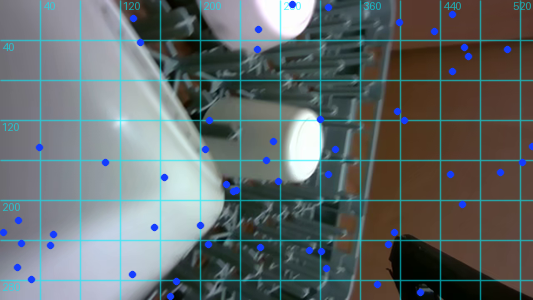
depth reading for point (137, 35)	0.167 m.
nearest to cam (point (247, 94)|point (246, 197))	Point (246, 197).
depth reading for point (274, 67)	0.348 m.
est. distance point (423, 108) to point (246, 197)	0.606 m.
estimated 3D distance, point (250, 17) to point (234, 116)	0.073 m.
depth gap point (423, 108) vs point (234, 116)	0.447 m.
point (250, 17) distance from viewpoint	0.196 m.
